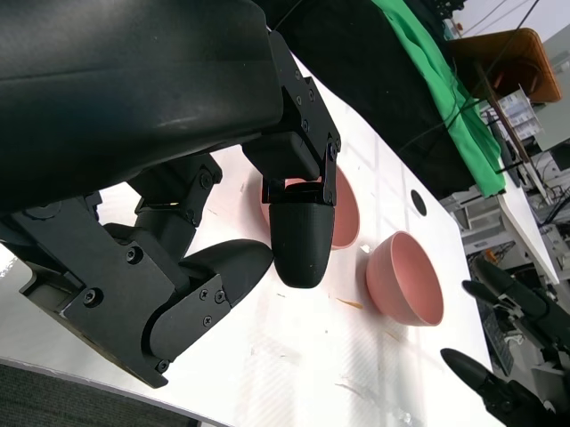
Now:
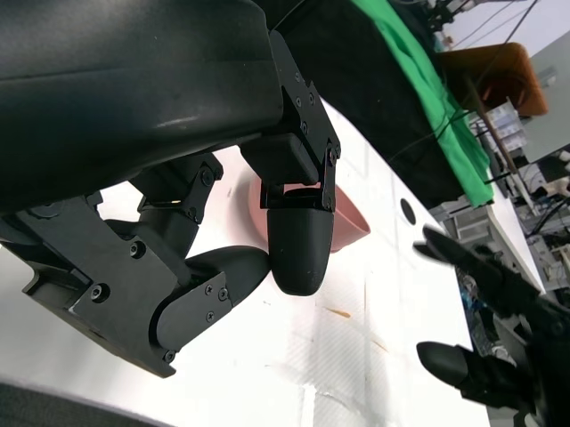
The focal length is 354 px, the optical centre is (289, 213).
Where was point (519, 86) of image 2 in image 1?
[532, 73]
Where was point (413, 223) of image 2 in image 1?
[424, 214]
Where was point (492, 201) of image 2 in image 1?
[503, 191]
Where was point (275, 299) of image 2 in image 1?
[289, 291]
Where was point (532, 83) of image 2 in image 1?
[545, 69]
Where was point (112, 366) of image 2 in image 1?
hidden
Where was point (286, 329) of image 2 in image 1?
[300, 320]
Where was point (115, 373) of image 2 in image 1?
hidden
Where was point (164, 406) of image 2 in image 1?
[185, 395]
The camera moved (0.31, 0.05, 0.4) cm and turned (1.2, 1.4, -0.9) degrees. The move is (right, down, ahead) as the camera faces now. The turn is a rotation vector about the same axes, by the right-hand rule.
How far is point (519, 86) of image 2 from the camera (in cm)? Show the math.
In image 1: (532, 73)
Lens distortion: small
Without the rotation = (532, 73) rotated by (-1.2, -1.4, 0.9) degrees = (520, 87)
Shift in x = 520 - 519 = 1 px, too small to triangulate
Depth by eye: about 95.4 cm
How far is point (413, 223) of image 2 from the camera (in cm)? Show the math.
In image 1: (424, 214)
Lens distortion: small
Without the rotation = (424, 214) rotated by (-1.2, -1.4, 0.9) degrees = (414, 223)
Shift in x = 414 - 413 = 1 px, too small to triangulate
Depth by eye: about 69.8 cm
